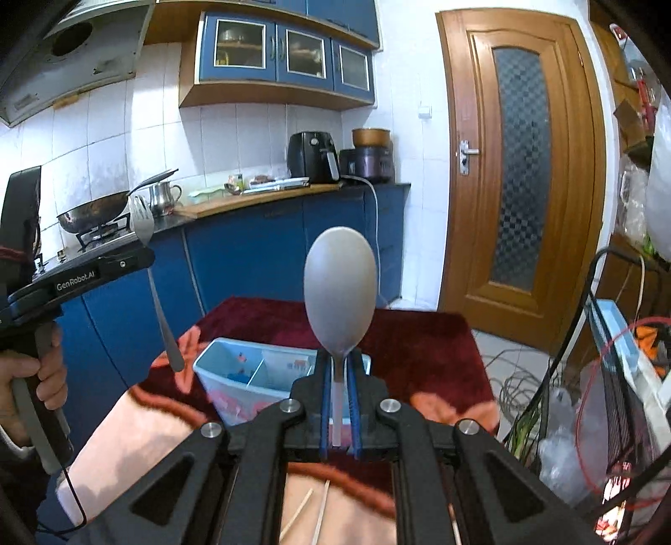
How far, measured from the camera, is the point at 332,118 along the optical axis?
1.474 metres

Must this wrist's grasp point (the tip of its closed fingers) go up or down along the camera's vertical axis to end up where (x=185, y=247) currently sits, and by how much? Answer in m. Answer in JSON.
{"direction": "up", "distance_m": 0.172}

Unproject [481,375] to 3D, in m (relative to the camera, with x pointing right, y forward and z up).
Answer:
(0.229, 0.345, -0.133)

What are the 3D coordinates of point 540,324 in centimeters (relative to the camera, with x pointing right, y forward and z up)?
(110.5, 106.0, -17.8)

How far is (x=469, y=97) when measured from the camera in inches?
34.06

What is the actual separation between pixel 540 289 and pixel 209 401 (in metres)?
1.452

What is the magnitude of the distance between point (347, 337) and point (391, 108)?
1661 millimetres

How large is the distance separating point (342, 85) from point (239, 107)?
0.575 m

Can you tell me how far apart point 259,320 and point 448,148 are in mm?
1309

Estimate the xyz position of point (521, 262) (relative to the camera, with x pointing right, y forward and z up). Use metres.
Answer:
(0.956, 1.070, 0.148)

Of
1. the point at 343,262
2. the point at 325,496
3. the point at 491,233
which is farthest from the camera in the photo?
the point at 491,233

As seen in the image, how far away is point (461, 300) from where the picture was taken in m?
1.367

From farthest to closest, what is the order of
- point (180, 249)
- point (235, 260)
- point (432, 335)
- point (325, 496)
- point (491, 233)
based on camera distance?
point (491, 233) > point (235, 260) > point (180, 249) > point (432, 335) > point (325, 496)

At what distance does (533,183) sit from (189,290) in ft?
4.954

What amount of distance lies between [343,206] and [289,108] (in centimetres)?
78.3

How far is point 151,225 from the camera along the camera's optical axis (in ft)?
0.634

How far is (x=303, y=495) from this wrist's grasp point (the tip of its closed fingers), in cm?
20.2

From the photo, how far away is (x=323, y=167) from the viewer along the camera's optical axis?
3.828 ft

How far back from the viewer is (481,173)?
1021 mm

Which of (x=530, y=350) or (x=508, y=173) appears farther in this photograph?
(x=530, y=350)

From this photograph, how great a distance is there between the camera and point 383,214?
135.4 centimetres

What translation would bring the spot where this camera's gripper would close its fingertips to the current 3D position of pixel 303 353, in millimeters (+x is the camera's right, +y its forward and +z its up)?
(-37, 148, -32)

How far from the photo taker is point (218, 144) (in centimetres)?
105.7

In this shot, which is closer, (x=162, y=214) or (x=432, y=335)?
(x=432, y=335)

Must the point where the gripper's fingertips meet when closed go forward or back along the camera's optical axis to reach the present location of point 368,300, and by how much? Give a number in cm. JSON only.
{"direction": "back", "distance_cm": 3.7}

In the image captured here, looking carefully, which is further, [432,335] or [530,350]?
[530,350]

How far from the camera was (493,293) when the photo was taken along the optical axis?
1.219 metres
